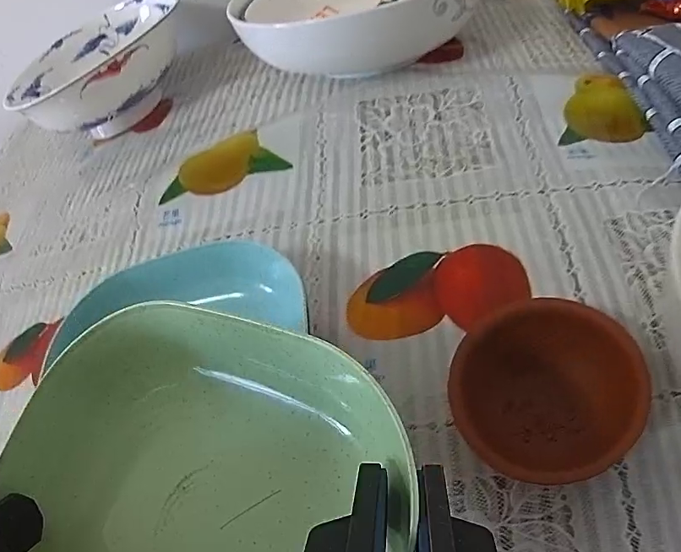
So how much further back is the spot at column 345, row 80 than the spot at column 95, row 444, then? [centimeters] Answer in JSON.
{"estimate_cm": 21.0}
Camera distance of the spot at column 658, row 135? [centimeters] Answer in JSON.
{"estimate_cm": 25.9}
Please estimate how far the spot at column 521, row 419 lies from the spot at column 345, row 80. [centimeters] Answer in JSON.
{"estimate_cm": 28.3}
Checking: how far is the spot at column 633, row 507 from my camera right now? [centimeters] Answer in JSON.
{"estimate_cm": 15.4}
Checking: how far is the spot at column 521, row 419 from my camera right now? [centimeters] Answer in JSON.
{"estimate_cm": 18.0}
